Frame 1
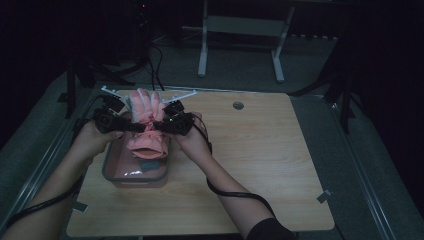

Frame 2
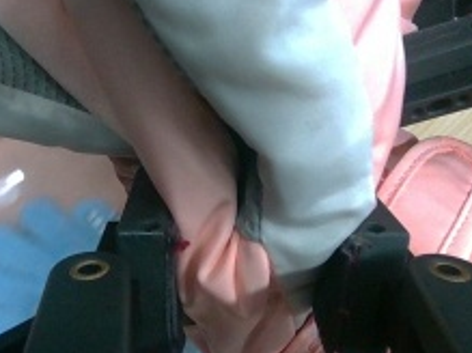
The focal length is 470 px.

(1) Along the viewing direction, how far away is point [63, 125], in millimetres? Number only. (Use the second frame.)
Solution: 89
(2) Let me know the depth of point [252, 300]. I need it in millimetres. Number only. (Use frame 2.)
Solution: 86
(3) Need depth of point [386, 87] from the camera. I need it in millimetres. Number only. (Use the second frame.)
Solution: 79
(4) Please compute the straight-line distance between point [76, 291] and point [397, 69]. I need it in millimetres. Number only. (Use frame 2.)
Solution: 62
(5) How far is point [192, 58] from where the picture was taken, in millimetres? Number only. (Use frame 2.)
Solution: 63
